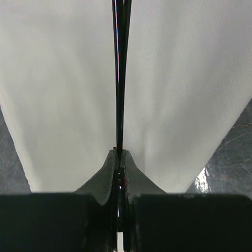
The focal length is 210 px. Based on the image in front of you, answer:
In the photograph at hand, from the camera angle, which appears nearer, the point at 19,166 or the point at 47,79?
the point at 47,79

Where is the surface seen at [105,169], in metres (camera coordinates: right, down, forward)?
(-0.011, 0.022, 0.105)

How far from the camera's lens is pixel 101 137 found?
0.201m

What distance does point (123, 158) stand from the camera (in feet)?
0.412

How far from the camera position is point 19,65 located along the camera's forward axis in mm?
233

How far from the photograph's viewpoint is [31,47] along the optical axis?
0.709 feet

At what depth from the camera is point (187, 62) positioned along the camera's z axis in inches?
5.66

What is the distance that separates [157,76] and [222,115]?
0.180 feet

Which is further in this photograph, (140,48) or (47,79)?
(47,79)

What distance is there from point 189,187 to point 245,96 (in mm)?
83

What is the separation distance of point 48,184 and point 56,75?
145mm

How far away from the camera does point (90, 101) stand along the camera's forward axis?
0.196 metres

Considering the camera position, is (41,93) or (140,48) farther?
(41,93)

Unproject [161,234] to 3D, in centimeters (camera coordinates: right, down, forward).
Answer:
(0.5, 1.6, 3.0)

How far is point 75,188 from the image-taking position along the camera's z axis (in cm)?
24.4

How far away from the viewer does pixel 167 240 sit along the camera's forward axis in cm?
3.0

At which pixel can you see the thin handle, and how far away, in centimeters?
(120, 79), 11.2 centimeters

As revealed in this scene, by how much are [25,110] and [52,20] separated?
113 millimetres
